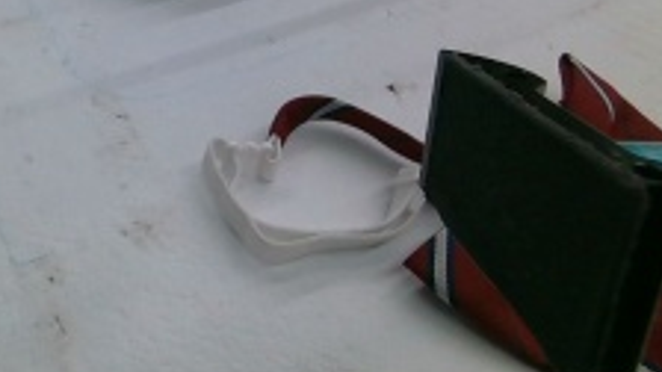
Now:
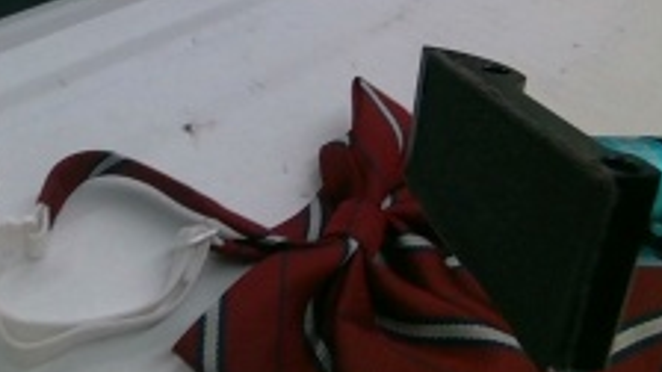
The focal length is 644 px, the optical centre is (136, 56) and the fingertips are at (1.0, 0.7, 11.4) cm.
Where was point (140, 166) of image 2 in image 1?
[361, 113]
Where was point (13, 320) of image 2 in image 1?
[262, 223]
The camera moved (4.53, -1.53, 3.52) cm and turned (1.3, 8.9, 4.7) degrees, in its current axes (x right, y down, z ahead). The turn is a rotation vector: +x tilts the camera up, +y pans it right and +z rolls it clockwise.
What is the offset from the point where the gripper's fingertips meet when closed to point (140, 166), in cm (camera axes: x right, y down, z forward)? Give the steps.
Match in image 1: (361, 113)
Lens distortion: small
Corrected for the turn = (361, 113) rotated by (-1.3, -8.9, -4.7) degrees = (258, 111)
Disparity in x = 258 - 140 = 118 px
Pixels from centre = 258 - 136 = 122 px
Depth = (focal length * move right - pixels from centre * move ahead) / disparity = (644 * 4.53 - 122 * 3.52) / 118 = (2917.32 - 429.44) / 118 = 2487.88 / 118 = 21.1 cm
Right of the camera = (x - centre x) * depth / focal length = (140 - 136) * 21.1 / 644 = 0.1 cm
Down from the camera = (y - centre y) * depth / focal length = (166 - 56) * 21.1 / 644 = 3.6 cm
Offset = (right, down, depth) - fingertips = (0.1, 3.6, 21.1) - (1.0, 0.7, 11.4) = (-0.9, 2.9, 9.7) cm
Between the fingers? no
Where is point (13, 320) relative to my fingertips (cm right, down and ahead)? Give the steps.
Match in image 1: (262, 223)
Lens distortion: small
Corrected for the turn = (262, 223) rotated by (-1.3, -8.9, -4.7) degrees = (175, 229)
Disparity in x = 175 - 13 = 162 px
Pixels from centre = 175 - 136 = 39 px
Depth = (focal length * move right - pixels from centre * move ahead) / disparity = (644 * 4.53 - 39 * 3.52) / 162 = (2917.32 - 137.28) / 162 = 2780.04 / 162 = 17.2 cm
Right of the camera = (x - centre x) * depth / focal length = (13 - 136) * 17.2 / 644 = -3.3 cm
Down from the camera = (y - centre y) * depth / focal length = (320 - 56) * 17.2 / 644 = 7.1 cm
Offset = (right, down, depth) - fingertips = (-3.3, 7.1, 17.2) - (1.0, 0.7, 11.4) = (-4.3, 6.4, 5.8) cm
Between the fingers? no
